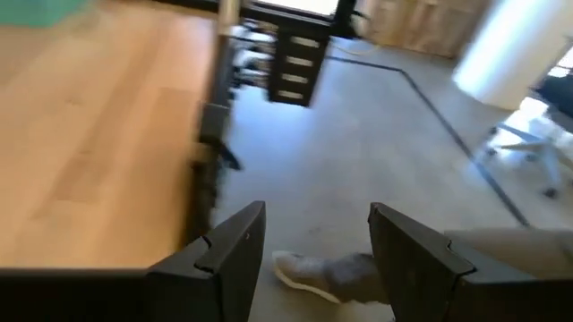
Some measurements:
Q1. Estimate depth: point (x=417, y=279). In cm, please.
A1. Approx. 7.3 centimeters.

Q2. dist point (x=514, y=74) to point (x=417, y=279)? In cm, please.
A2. Approx. 338.0 centimeters.

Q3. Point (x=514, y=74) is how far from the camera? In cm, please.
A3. Approx. 263.2 centimeters.

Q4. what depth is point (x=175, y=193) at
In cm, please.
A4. Approx. 25.3 centimeters.

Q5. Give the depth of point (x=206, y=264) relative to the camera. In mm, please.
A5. Approx. 61 millimeters.

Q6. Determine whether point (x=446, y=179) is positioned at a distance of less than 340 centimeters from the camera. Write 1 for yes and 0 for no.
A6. 1

